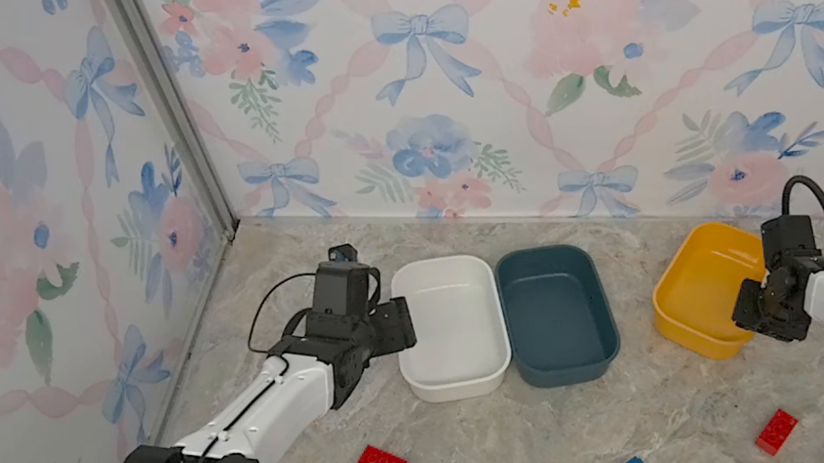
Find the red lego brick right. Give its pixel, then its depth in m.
(775, 435), 0.943 m
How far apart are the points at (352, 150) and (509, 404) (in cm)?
51.4
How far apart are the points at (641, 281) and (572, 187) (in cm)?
21.5
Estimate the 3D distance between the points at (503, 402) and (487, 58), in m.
0.525
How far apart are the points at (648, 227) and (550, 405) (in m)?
0.419
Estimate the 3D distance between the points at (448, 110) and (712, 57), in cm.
42.1
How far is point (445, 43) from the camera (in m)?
1.003
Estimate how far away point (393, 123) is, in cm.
110.4
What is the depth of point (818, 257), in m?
0.787
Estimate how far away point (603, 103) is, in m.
1.076
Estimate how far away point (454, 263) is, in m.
1.084
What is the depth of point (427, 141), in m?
1.138
